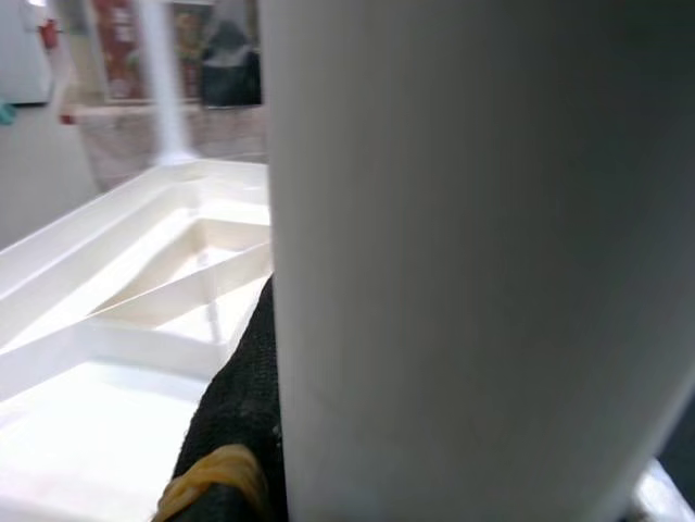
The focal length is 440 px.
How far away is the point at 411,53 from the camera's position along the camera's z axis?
0.048 m

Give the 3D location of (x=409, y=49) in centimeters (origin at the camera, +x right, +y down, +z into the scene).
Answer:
(0.6, -2.2, 4.8)

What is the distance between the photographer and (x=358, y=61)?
0.050 m

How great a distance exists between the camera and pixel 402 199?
52 millimetres

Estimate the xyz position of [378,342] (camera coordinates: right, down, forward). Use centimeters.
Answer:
(0.4, 1.2, 6.0)

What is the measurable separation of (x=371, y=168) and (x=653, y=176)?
0.031 meters

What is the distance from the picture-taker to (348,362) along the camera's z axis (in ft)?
0.204

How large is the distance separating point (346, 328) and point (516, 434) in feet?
0.093

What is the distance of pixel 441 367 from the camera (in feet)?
0.194

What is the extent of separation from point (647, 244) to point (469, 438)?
0.114 ft

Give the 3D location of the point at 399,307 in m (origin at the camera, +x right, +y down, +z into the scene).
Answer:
(0.006, 0.007, 0.057)

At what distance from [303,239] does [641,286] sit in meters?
0.042

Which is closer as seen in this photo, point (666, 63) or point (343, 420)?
point (666, 63)

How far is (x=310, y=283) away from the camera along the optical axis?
62 millimetres

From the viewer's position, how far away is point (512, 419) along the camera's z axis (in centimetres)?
6.1

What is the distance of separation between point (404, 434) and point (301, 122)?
0.151 ft

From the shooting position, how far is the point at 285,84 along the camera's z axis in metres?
0.056

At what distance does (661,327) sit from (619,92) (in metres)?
0.030

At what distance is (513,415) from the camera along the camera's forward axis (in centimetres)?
6.1
